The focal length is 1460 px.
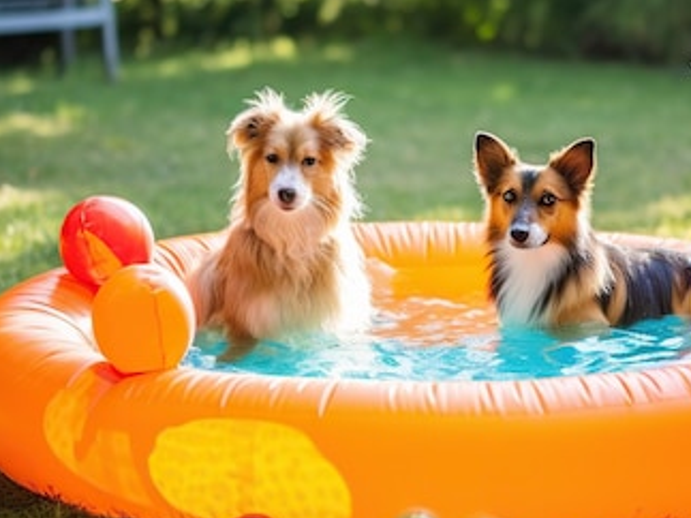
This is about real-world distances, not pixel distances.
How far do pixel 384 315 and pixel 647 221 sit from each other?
243 centimetres

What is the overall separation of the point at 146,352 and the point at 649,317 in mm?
2343

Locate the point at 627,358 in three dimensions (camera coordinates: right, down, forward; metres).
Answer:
(1.06, 0.37, 5.45)

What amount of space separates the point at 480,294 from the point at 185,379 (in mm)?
2649

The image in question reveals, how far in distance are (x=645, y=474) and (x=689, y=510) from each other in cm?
20

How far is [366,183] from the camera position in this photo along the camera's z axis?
9.65 metres

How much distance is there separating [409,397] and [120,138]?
7250 millimetres

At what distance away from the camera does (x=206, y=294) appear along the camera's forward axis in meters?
5.94

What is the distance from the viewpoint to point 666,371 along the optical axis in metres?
4.28

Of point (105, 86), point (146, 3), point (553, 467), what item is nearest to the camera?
point (553, 467)

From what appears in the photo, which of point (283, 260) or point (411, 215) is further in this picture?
point (411, 215)

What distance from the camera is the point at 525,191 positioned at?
5.58m

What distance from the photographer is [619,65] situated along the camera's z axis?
14.6 meters

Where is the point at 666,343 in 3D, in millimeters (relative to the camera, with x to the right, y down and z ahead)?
(1244, 329, 5609)

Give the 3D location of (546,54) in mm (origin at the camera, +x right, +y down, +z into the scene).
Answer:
(2134, -2173, 15419)

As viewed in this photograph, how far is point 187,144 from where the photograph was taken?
10.9 m

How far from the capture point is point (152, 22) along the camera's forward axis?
17.1 meters

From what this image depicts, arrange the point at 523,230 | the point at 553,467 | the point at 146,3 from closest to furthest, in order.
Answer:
the point at 553,467
the point at 523,230
the point at 146,3

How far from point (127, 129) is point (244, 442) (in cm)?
757

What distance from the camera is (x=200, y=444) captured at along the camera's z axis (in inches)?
166

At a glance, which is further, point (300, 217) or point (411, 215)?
point (411, 215)

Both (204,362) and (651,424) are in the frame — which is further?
(204,362)

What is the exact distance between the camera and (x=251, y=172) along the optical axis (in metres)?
5.81
